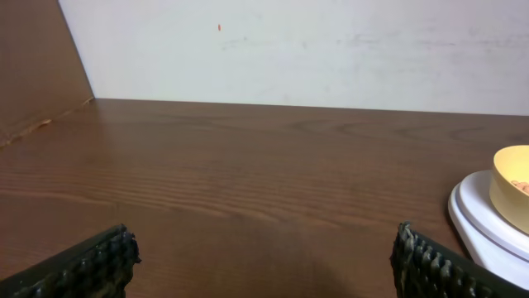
From the end effector fingertips to the pale yellow bowl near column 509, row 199 it is 284 mm.
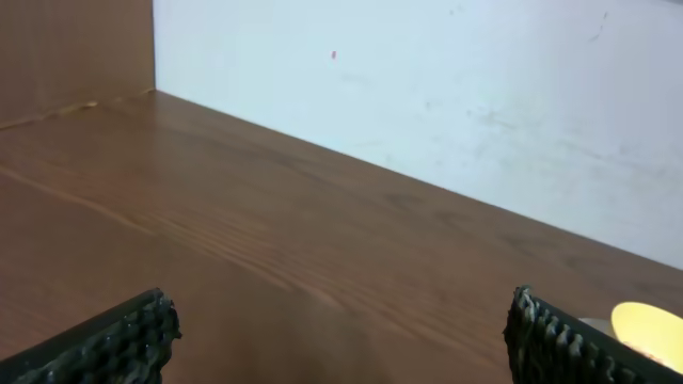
From the end effector fingertips to the pale yellow bowl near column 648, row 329 it is 383 mm.
